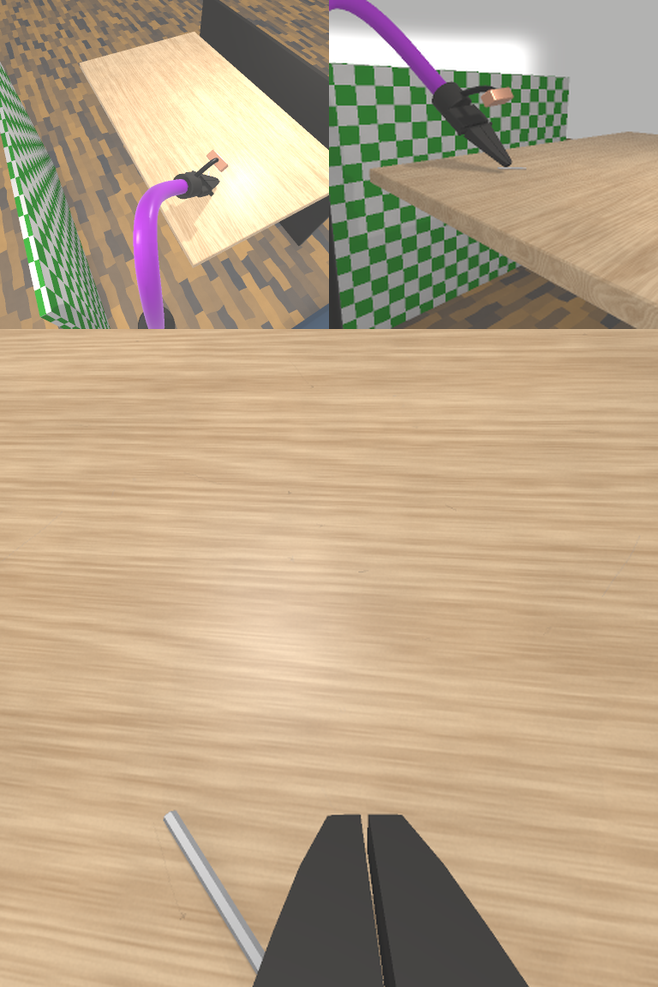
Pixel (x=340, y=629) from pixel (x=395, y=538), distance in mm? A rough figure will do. About 39 mm.
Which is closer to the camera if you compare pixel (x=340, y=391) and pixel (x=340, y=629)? The closer one is pixel (x=340, y=629).
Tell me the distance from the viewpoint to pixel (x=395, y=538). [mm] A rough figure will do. Roughly 174 mm from the viewpoint.
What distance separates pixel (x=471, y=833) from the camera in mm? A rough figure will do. About 127 mm.
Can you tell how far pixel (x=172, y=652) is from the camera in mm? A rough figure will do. I'd say 159 mm.
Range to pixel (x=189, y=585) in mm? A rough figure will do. It's roughly 172 mm from the lens.
